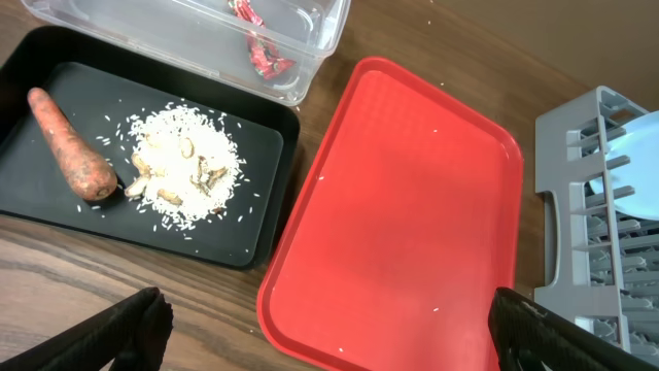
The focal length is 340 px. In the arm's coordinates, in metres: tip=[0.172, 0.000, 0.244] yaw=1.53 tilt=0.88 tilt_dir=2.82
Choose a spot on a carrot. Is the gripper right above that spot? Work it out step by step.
Carrot: at (88, 171)
Spot straight below the gripper: (240, 314)
Offset right in the picture ≈ -0.145 m
Offset up in the picture ≈ 0.111 m
Picture right, in the arm's axes = (cos(yaw), sin(yaw)) = (cos(1.53), sin(1.53)) = (0.041, 0.999)
Picture up, in the arm's axes = (-sin(yaw), cos(yaw)) = (-0.999, 0.041)
Move = offset right × picture right + offset up × picture up = -0.145 × (0.041, 0.999) + 0.111 × (-0.999, 0.041) = (-0.117, -0.140) m
Target = tip + move = (0.172, 0.000) + (-0.117, -0.140) = (0.055, -0.140) m
Length of the move = √((-0.117)² + (-0.140)²) = 0.182 m
Lined up (within 0.02 m)? 0.182 ≥ 0.02, so no
